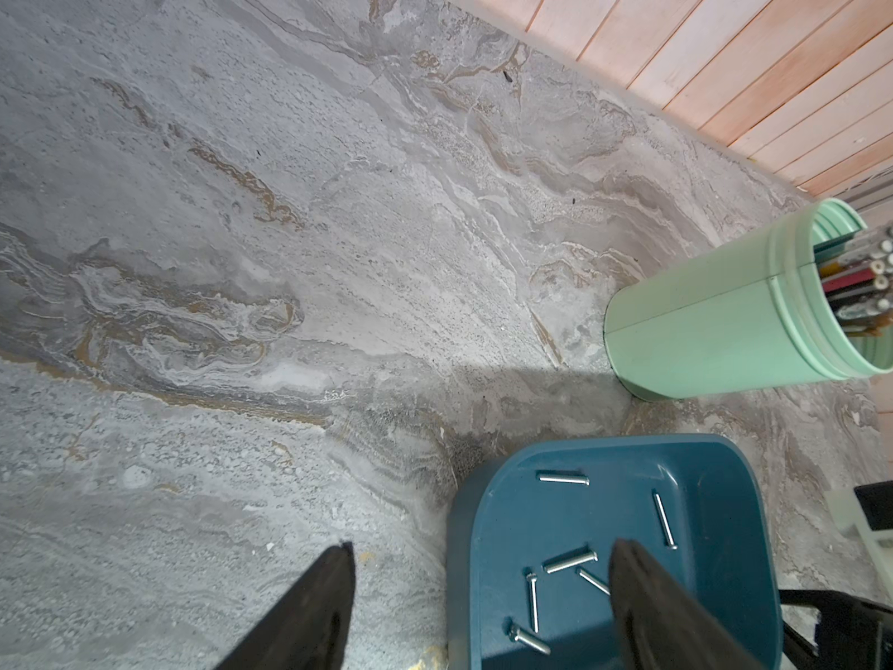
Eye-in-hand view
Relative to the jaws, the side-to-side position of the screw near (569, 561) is sixty-two millimetres to the right.
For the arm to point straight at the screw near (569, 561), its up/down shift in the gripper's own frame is one hundred sixty-three millimetres down.
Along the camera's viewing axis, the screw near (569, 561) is two hundred sixty-seven millimetres out.
